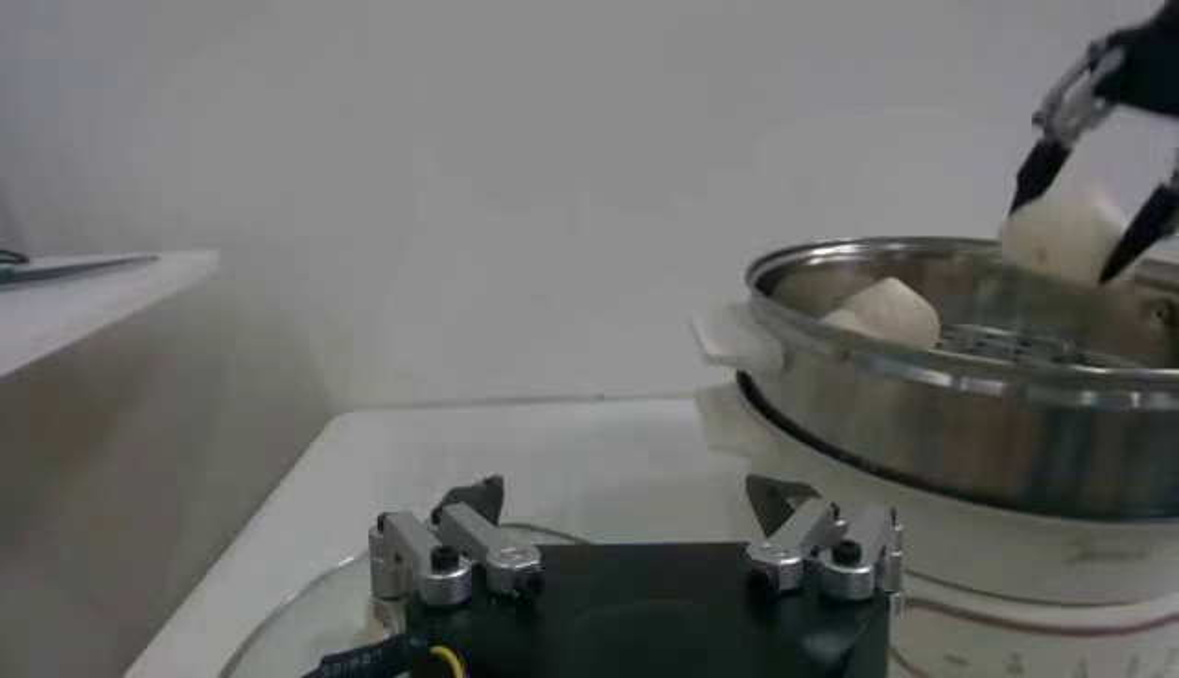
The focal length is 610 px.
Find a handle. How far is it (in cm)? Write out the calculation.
Location: (739, 345)
Edges: (695, 338), (774, 338)
Apparent span = 774 - 695 = 79 px
Physical span ≈ 4.8 cm
Depth = focal length * physical span / apparent span = 610 * 4.8 / 79 = 37.1 cm
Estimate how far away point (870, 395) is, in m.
0.303
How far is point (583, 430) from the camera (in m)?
0.669
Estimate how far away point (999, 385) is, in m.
0.266
